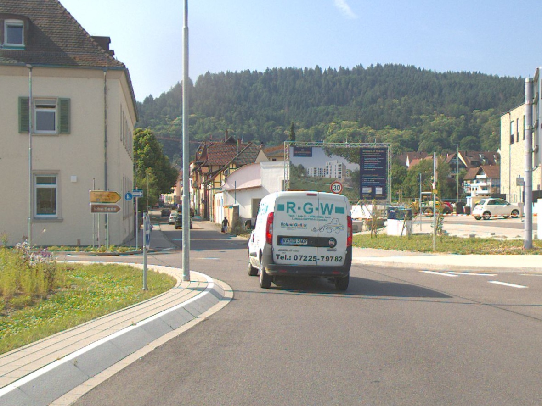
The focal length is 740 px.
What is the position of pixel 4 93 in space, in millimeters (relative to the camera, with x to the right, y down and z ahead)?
(-13010, -5096, 37270)

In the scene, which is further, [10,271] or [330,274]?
[330,274]

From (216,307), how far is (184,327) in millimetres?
1867

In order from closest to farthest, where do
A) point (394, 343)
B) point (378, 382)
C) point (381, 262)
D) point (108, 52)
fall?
point (378, 382)
point (394, 343)
point (381, 262)
point (108, 52)

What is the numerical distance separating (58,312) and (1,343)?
2.86 metres

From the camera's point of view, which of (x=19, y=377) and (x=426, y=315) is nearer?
(x=19, y=377)

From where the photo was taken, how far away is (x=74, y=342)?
7.52m

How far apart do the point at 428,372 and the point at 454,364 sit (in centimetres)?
49

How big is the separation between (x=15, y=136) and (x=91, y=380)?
33.0 meters

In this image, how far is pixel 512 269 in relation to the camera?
19264mm

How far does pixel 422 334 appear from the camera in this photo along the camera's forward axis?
9.12 m

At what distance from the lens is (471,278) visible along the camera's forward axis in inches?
689

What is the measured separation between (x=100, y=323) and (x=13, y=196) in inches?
1206

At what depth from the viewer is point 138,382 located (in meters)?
6.55

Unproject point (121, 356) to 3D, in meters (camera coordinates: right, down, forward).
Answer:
(-1.49, 1.47, 7.52)

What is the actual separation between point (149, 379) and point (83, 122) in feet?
108

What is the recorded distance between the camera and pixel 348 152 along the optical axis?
45.0 m

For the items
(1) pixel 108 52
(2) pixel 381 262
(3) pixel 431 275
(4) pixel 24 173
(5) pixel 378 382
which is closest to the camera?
(5) pixel 378 382

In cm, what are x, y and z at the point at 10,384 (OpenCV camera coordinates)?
(-198, 132, 577)

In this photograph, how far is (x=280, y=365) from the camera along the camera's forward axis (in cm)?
732

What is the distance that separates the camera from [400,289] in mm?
15119

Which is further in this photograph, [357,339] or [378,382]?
[357,339]

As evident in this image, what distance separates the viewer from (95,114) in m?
37.9
